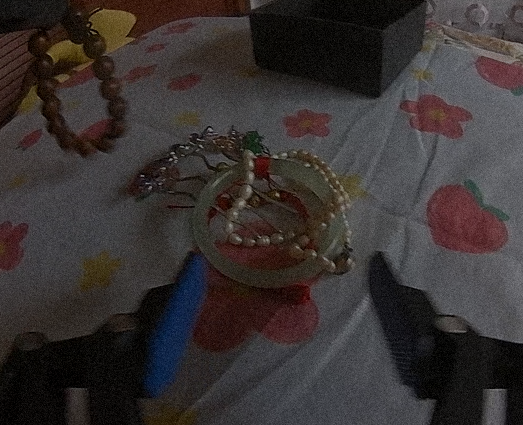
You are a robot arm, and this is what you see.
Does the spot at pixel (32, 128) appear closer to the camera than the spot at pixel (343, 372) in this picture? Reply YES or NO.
NO.
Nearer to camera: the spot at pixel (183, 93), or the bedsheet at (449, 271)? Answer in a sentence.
Between the spot at pixel (183, 93) and the bedsheet at (449, 271), the lens is nearest to the bedsheet at (449, 271).
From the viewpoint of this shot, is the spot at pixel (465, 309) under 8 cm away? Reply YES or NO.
NO.
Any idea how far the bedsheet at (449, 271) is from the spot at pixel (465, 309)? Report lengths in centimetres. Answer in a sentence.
The segment joining the bedsheet at (449, 271) and the spot at pixel (465, 309) has a length of 2.1 cm.
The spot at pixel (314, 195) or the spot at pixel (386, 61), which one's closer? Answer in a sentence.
Out of the spot at pixel (386, 61) and the spot at pixel (314, 195), closest to the camera is the spot at pixel (314, 195).
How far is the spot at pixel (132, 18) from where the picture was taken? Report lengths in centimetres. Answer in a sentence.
The distance from the camera to the spot at pixel (132, 18) is 61.9 cm.
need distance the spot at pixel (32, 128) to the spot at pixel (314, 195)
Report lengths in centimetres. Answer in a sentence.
Measured in 3D, the distance from the spot at pixel (32, 128) to the spot at pixel (314, 195) is 30.8 cm.
